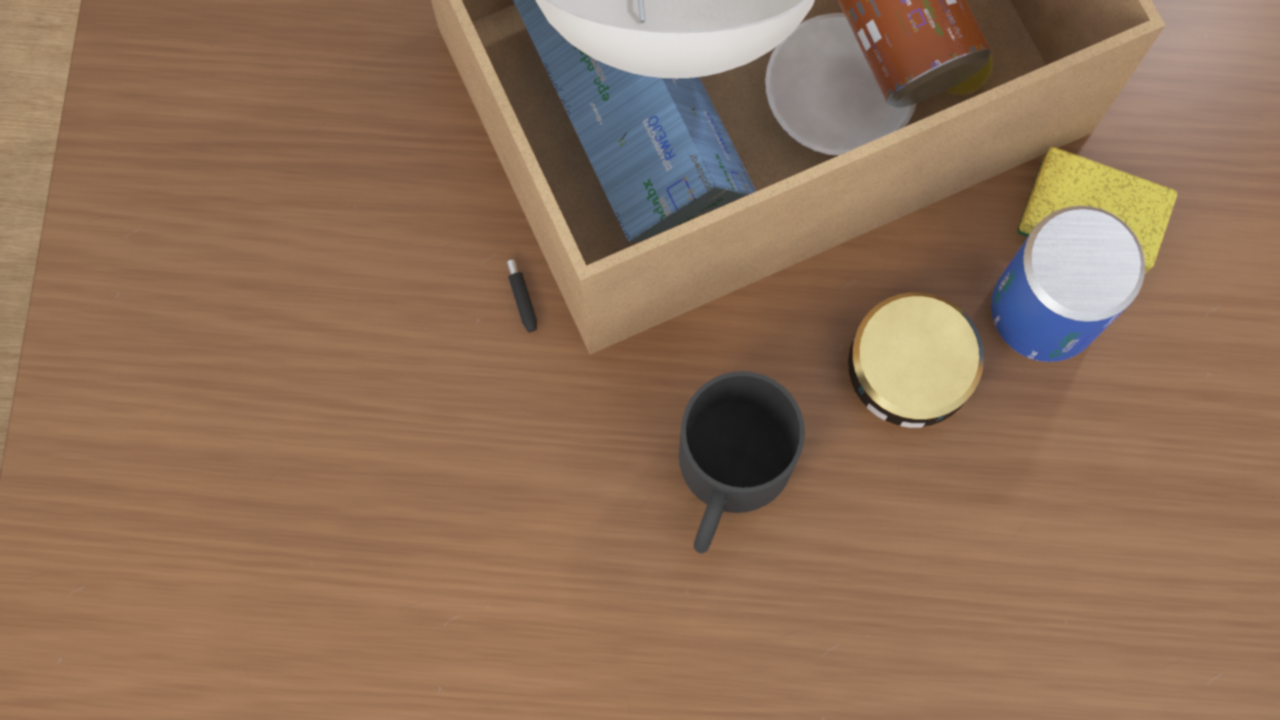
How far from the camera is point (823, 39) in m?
1.171

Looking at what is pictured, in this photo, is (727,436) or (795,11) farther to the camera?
(727,436)

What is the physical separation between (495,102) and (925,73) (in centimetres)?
27.6

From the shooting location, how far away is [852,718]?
1073 mm

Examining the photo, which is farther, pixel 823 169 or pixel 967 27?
pixel 967 27

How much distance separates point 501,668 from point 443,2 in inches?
16.62

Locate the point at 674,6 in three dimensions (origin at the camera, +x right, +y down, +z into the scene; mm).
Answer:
(22, -228, 1091)

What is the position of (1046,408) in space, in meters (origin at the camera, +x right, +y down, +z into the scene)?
(0.269, 0.032, 1.122)

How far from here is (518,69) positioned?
117.9 cm

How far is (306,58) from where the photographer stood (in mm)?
1185

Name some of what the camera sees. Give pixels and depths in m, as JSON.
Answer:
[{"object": "plug", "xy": [522, 297], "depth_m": 1.131}, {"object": "mug", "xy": [738, 445], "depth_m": 1.112}]

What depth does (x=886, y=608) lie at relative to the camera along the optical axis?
3.575 ft

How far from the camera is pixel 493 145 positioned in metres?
1.164

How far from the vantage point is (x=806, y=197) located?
39.78 inches

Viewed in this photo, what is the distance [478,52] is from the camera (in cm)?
100.2

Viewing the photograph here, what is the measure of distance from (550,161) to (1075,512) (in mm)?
422

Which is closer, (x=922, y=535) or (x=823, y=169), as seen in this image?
(x=823, y=169)

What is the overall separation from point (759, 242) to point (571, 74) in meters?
0.171
